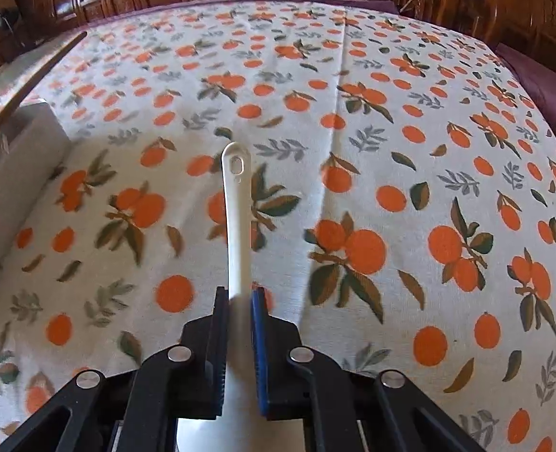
What's the depth of the point at column 357, row 336 in this frame?

about 13.4 cm

What's the depth of the point at column 72, row 334 in this frame?

about 13.1 cm

What's the depth of the point at column 350, row 295 in this frame?

about 14.7 cm

What's the depth of the point at column 136, row 44 in this frame?

about 37.8 cm

What's the depth of the point at column 81, row 106 in this frame?

about 27.3 cm

What's the depth of the point at column 247, row 445 in this frame?

about 9.0 cm

What's the range from the camera to the point at column 232, row 0?

about 87.5 cm

